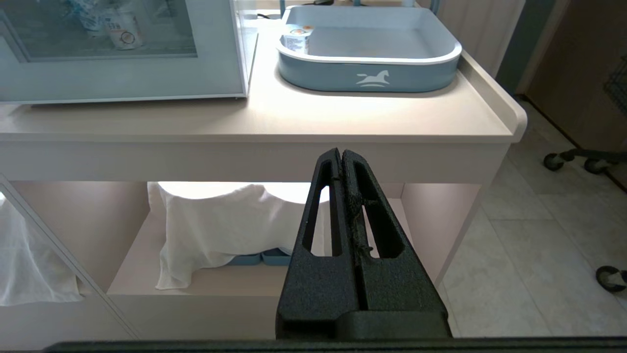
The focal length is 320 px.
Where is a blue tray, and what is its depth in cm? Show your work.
Location: (372, 68)
Edge pixels: (277, 48), (461, 48)
Size in the image = 461 - 277 = 184 px
True size ≈ 32.5 cm
Distance from the camera = focal length × true size / size in the image = 320 × 32.5 / 184 = 56.5 cm
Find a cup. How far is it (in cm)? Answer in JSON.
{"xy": [298, 39], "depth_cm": 59.0}
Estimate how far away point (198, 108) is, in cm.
51.2
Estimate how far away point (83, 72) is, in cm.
48.0
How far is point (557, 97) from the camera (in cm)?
206.2
